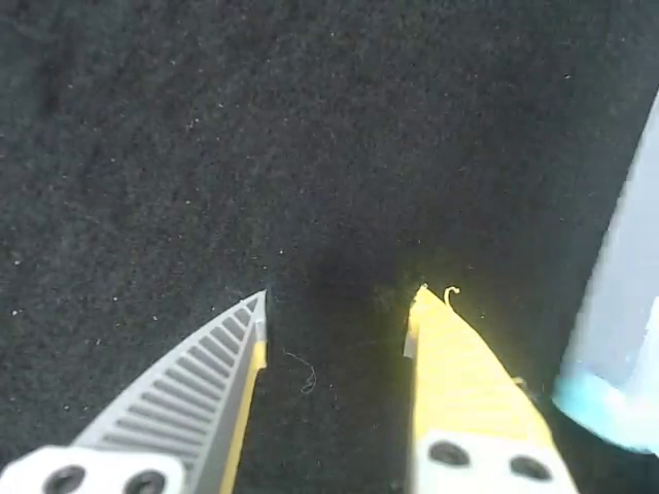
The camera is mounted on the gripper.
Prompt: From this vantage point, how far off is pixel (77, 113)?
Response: 16.2 cm

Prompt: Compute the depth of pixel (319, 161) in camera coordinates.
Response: 17.0 cm

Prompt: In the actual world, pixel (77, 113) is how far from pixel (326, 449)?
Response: 15.2 cm

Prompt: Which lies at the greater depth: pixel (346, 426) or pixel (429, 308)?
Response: pixel (346, 426)

